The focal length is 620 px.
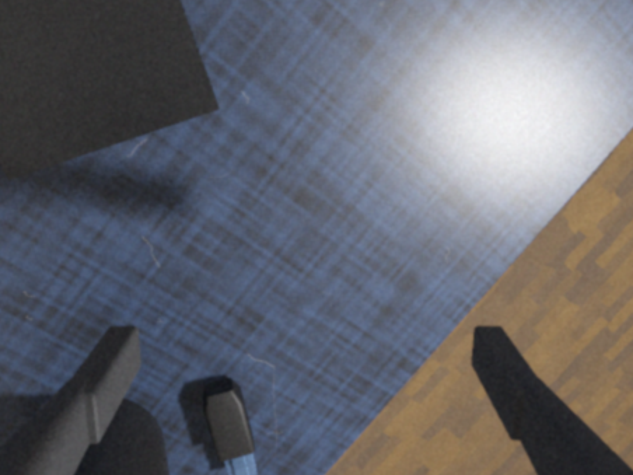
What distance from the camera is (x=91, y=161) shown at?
21.5 cm

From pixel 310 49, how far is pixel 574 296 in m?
1.336

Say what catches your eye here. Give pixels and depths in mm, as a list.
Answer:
- block [51, 23]: 146 mm
- plug [230, 429]: 249 mm

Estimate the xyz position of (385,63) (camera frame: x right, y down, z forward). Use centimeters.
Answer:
(2.5, -6.3, 22.3)

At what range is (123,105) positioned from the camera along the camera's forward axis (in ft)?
0.513

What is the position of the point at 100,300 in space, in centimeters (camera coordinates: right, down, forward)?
(-8.1, 2.4, 23.3)

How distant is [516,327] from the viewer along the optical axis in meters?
1.393

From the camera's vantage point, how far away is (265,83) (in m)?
0.217

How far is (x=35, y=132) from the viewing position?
0.507ft

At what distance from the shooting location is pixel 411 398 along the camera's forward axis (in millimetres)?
1406

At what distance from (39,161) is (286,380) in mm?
144

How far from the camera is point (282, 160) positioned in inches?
8.97

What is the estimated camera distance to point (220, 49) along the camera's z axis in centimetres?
21.0
